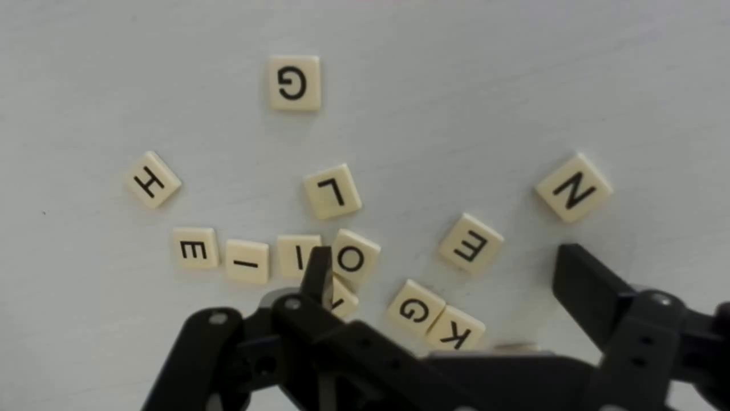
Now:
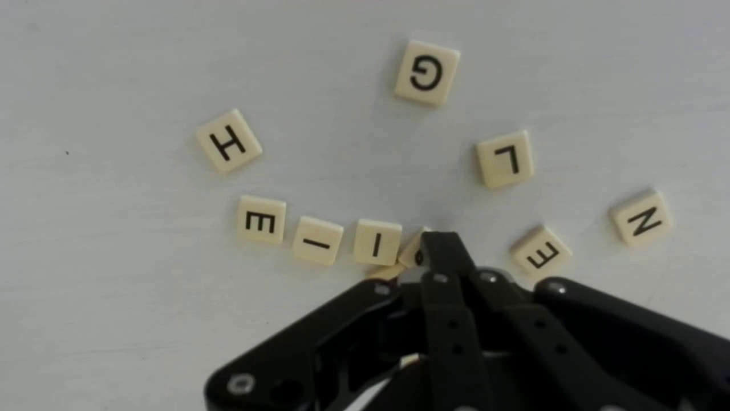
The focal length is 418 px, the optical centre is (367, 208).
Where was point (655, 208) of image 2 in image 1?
[580, 173]
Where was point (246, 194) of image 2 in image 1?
[176, 225]
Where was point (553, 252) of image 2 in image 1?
[481, 241]
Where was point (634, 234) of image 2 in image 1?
[567, 207]
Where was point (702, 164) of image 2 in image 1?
[622, 113]
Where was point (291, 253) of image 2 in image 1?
[227, 275]
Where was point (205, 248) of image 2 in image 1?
[160, 281]
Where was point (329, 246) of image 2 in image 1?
[258, 265]
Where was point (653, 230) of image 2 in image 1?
[588, 198]
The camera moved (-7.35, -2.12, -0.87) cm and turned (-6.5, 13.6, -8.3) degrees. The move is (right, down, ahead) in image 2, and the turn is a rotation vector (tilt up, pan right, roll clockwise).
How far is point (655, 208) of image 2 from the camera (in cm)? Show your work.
In image 1: (580, 173)
Lens distortion: small
With the camera's turn undone = (580, 173) rotated by (6.5, -13.6, 8.3) degrees = (474, 152)
Parallax in x = 474 − 655 = -181 px
Pixels from centre = 474 − 367 = 107 px
Depth = (focal length × move right − pixels from centre × move ahead) / parallax = (418 × (-7.35) − 107 × (-0.87)) / (-181) = (-3072.3 − (-93.09)) / (-181) = -2979.21 / (-181) = 16.5 cm
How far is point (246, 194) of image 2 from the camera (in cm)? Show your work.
In image 1: (176, 225)
Lens distortion: small
With the camera's turn undone = (176, 225) rotated by (6.5, -13.6, 8.3) degrees = (40, 136)
Parallax in x = 40 − 246 = -206 px
Pixels from centre = 40 − 367 = -327 px
Depth = (focal length × move right − pixels from centre × move ahead) / parallax = (418 × (-7.35) − (-327) × (-0.87)) / (-206) = (-3072.3 − 284.49) / (-206) = -3356.79 / (-206) = 16.3 cm
